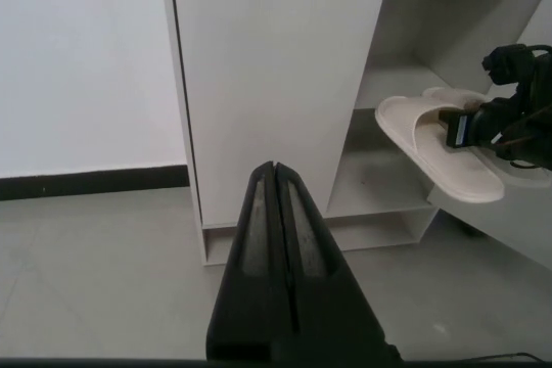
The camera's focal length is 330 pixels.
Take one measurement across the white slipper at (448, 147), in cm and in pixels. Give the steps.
Real span ~ 14.8 cm
Opposite edges: (400, 97), (499, 199)
Span in pixels = sqrt((499 - 400)**2 + (199 - 97)**2) = 142 px
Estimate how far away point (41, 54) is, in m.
0.499
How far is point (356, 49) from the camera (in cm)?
33.8
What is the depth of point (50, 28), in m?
0.478
